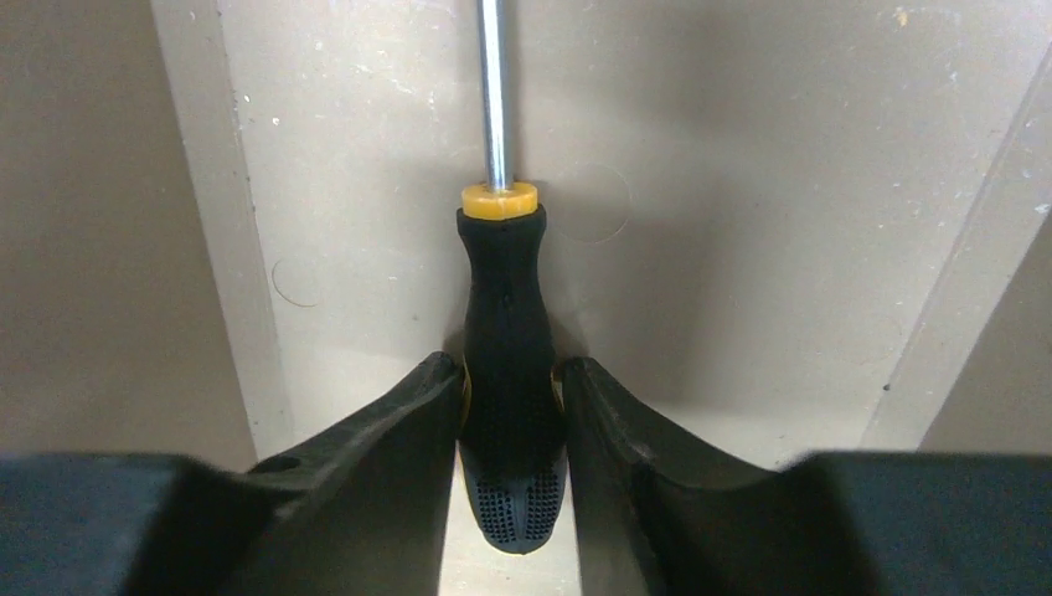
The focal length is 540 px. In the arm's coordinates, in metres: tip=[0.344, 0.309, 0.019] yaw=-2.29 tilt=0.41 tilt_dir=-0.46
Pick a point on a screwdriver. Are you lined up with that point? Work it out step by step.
Screwdriver: pixel (512, 431)
Where the gripper would land: (510, 363)
Error right in the picture: about 0.003 m
Error up in the picture: about -0.004 m
Picture right, in the arm's axes = (cos(yaw), sin(yaw)) = (cos(-2.29), sin(-2.29)) = (-0.659, -0.752)
Picture up, in the arm's axes = (-sin(yaw), cos(yaw)) = (0.752, -0.659)
Move = error right * picture right + error up * picture up = 0.003 * (-0.659, -0.752) + (-0.004) * (0.752, -0.659) = (-0.005, 0.000) m
Target = tip + move = (0.344, 0.309) + (-0.005, 0.000) = (0.339, 0.309) m
Distance to move = sqrt((-0.005)^2 + 0.000^2) = 0.005 m
Lined up (within 0.02 m)? 0.005 < 0.02, so yes
